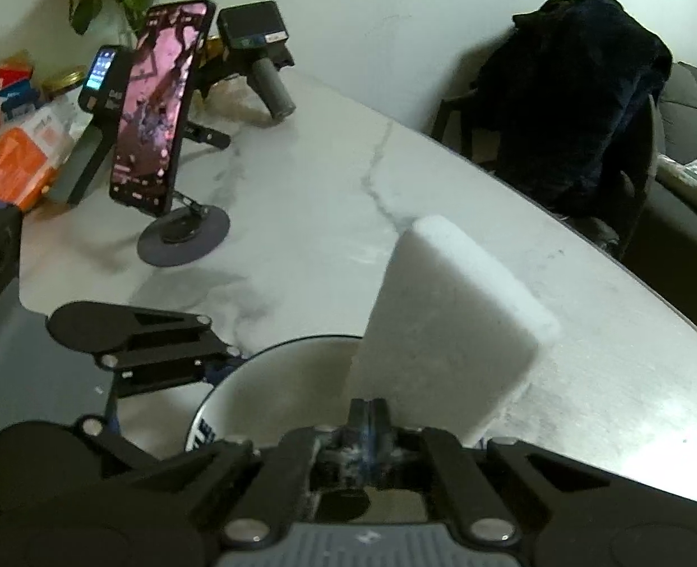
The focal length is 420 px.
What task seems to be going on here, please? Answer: A gripper seems to be moving a white sponge-like block into or out of a round white container.
How far do you reckon the lit pink screen at column 153, row 105 is from the dark fleece garment at column 577, row 95 (millimetres)? No need to be exact. Digits only. Answer: 834
Estimate the depth separation of the dark fleece garment at column 577, row 95 relative to the lit pink screen at column 153, row 105. Measure in millimetres. No need to be exact. Digits only. Answer: 464
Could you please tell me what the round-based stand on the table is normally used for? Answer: Holding a phone upright
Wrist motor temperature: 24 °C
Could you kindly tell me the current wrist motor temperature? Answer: 24 °C
So which is further, the round dark-based stand at column 185, row 237 or pixel column 209, row 411? Answer: round dark-based stand at column 185, row 237
How far from the round dark-based stand at column 185, row 237 is pixel column 185, row 8 (millimetres)? No need to be exact. Digits only. Answer: 197
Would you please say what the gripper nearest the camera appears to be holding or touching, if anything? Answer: A white, sponge-like block
